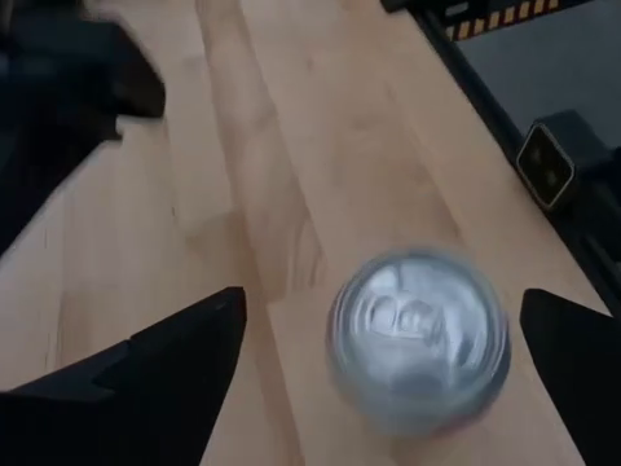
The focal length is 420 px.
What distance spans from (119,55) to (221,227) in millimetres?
170

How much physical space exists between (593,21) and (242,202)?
5.763 ft

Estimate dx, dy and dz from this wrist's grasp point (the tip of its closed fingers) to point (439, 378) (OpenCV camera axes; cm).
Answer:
(1.9, 2.4, 1.6)

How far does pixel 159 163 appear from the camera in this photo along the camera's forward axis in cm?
36.1

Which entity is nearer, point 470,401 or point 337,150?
point 470,401

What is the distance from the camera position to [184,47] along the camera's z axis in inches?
17.10

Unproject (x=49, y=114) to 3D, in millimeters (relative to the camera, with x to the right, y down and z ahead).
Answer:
(-100, -46, 171)

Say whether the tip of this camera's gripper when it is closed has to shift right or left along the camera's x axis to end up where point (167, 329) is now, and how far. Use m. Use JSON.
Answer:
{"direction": "left", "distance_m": 0.047}

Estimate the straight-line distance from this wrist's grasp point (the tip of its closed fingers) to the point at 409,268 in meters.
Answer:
0.037

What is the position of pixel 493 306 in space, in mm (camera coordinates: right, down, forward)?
(58, 23, 128)

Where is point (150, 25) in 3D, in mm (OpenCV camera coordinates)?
(-169, -222, 464)

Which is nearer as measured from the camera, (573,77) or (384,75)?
(384,75)

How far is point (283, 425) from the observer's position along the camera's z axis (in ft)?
0.789

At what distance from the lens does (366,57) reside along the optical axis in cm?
38.0

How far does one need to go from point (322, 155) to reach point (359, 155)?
29mm

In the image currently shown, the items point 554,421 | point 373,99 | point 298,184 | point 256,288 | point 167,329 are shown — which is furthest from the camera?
point 373,99

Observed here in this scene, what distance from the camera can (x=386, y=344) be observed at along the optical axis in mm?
132

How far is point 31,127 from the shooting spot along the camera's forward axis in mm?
169

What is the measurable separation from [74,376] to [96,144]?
0.535 feet

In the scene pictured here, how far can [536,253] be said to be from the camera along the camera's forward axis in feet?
0.853

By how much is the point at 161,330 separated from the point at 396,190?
0.809 feet

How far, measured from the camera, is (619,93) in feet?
4.195

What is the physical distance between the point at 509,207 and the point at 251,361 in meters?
0.200

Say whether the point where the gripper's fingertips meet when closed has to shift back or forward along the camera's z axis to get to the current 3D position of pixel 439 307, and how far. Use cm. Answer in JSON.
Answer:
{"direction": "forward", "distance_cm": 2.5}

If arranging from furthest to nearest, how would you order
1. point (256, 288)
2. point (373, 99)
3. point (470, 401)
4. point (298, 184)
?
1. point (373, 99)
2. point (298, 184)
3. point (256, 288)
4. point (470, 401)

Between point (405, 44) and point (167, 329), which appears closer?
point (167, 329)

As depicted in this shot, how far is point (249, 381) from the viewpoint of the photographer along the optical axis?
10.13 inches
